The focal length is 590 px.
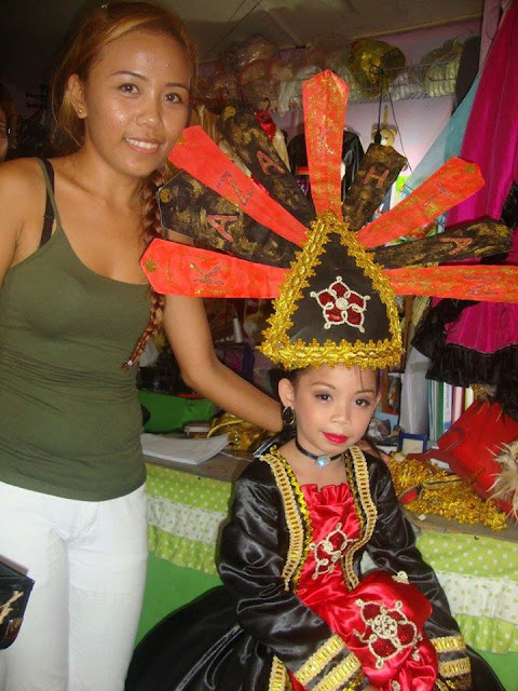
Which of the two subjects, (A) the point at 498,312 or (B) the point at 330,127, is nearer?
(B) the point at 330,127

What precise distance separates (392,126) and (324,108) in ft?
9.17

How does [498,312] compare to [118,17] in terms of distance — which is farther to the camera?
[498,312]

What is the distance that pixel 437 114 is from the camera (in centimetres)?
357

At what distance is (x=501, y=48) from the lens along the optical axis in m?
1.90

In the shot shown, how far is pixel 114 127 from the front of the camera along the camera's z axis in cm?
106

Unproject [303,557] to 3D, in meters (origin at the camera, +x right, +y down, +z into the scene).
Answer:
(0.10, 0.47, 1.31)

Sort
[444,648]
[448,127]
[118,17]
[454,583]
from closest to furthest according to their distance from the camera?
[118,17], [444,648], [454,583], [448,127]

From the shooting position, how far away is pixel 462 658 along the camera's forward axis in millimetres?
1261

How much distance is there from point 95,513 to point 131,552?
0.41 feet

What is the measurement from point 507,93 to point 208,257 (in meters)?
1.26

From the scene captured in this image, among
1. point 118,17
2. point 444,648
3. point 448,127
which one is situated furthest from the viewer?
point 448,127

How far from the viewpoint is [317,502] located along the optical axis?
134cm

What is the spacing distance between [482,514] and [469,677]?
47 centimetres

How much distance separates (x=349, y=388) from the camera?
47.8 inches

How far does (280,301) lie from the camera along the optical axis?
3.82ft

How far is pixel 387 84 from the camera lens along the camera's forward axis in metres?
3.21

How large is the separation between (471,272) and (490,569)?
0.83 metres

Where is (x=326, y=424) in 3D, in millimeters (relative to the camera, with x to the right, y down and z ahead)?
(139, 163, 1225)

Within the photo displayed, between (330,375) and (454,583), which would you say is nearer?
(330,375)

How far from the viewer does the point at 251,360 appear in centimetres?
304

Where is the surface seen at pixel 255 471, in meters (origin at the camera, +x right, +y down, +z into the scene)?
(-0.01, 0.28, 1.33)

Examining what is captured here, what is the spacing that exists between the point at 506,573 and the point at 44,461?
1.18 metres
